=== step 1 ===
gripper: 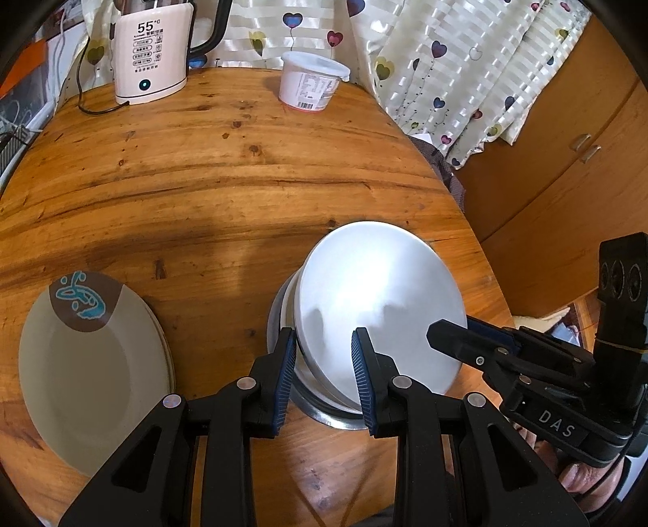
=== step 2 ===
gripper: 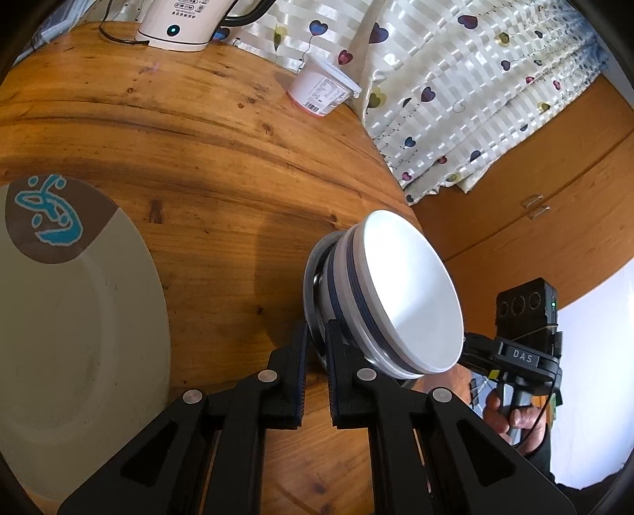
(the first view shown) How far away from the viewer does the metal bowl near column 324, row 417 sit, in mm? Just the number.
133
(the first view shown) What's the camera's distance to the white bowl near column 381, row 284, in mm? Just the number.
169
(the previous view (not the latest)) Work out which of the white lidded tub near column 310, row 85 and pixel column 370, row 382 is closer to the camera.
pixel column 370, row 382
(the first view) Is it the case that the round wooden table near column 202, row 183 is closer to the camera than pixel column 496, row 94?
Yes.
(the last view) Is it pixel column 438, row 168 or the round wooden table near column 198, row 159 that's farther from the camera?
pixel column 438, row 168
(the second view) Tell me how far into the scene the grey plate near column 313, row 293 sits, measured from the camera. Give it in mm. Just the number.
142
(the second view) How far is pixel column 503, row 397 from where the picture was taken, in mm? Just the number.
155
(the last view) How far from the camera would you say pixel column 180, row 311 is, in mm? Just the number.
120
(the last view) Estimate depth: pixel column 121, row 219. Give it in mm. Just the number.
87
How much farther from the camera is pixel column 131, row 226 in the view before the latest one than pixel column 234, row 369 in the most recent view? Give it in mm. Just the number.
57
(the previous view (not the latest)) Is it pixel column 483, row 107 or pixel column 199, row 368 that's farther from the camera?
pixel column 483, row 107
